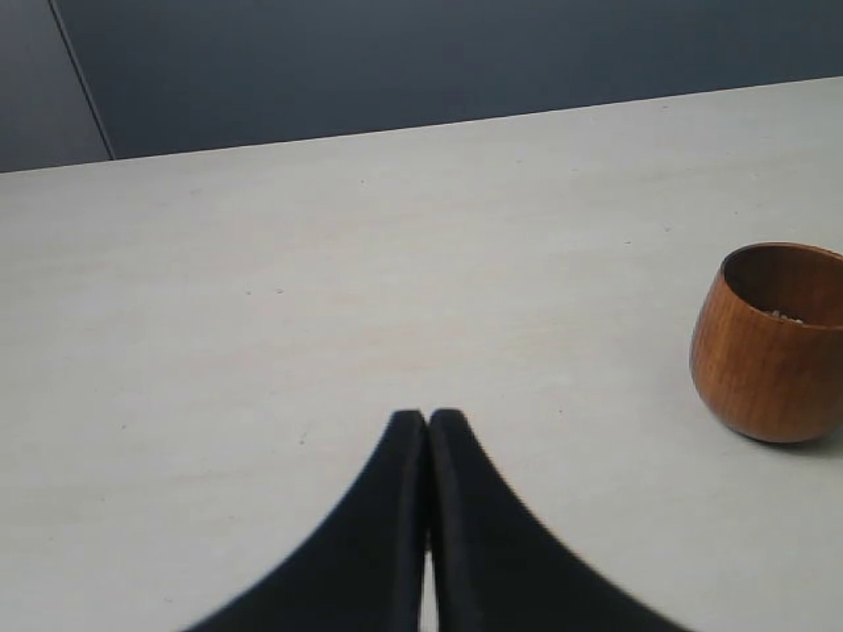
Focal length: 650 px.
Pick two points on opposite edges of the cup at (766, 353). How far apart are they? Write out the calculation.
True size ≈ 9.3 cm
Edges: (766, 242), (766, 441)
Size in pixels = 441 − 242 = 199 px
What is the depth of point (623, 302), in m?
0.41
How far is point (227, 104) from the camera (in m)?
0.92
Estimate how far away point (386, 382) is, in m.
0.36
